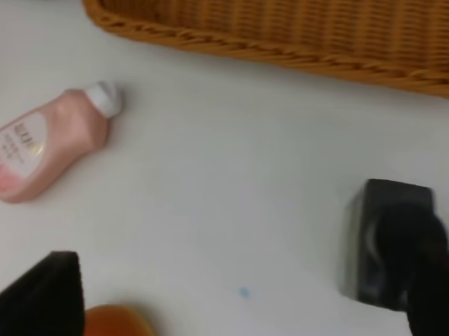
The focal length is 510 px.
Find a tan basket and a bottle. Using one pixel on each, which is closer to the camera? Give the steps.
Tan basket: pixel (397, 13), depth ≈ 42.1 cm
Bottle: pixel (22, 158), depth ≈ 37.8 cm
Comparison: 37.8 < 42.1
Closer to the camera: bottle
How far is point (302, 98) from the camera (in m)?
0.41
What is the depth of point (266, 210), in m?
0.39
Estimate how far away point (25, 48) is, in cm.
43.7
